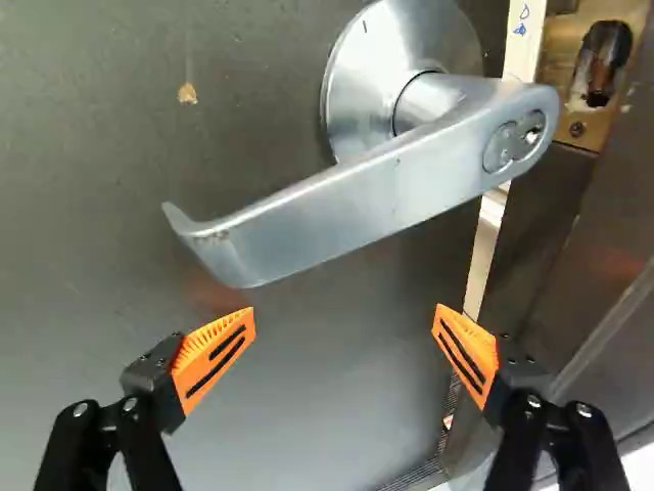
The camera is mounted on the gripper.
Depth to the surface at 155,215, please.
Approximately 12.8 cm.
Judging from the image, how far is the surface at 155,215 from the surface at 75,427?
Approximately 9.6 cm.
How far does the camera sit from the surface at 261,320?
Approximately 17.1 cm.
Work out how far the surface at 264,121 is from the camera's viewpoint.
Approximately 12.5 cm.
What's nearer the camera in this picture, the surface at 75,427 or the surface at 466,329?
The surface at 75,427.
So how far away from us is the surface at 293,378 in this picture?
Approximately 20.9 cm.
